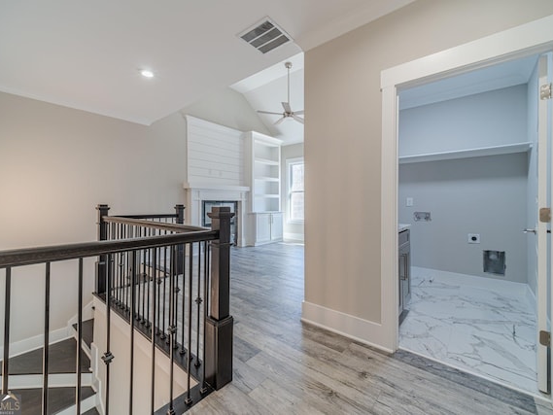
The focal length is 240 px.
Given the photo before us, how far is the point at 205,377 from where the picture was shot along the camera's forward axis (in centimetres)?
150

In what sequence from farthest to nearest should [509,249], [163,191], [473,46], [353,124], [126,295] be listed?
[163,191] > [509,249] > [126,295] > [353,124] > [473,46]

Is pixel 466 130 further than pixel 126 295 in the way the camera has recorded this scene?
Yes

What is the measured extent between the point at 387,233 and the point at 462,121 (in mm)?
2734

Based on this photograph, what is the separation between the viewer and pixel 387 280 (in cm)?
184

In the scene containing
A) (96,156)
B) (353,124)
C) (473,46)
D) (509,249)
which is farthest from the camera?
(96,156)

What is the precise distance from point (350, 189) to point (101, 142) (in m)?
3.90

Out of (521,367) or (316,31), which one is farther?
(316,31)

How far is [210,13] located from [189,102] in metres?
1.75

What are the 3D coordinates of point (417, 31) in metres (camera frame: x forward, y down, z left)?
(1.73, -1.23, -0.98)

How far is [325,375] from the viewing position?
159cm

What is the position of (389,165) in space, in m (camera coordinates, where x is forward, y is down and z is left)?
(1.83, -0.31, -0.83)

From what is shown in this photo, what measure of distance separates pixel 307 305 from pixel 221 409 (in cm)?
113

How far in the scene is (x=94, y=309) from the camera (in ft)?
9.55

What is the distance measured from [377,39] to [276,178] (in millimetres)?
5429

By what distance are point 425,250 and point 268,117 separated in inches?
195

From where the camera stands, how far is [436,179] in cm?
365

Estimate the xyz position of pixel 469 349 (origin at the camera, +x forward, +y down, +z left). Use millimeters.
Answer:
(1907, 1088, -1479)

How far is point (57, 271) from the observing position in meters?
3.40

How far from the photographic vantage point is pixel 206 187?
17.0 feet

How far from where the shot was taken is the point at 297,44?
2.32 meters

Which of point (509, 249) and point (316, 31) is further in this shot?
point (509, 249)

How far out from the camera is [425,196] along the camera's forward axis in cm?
376
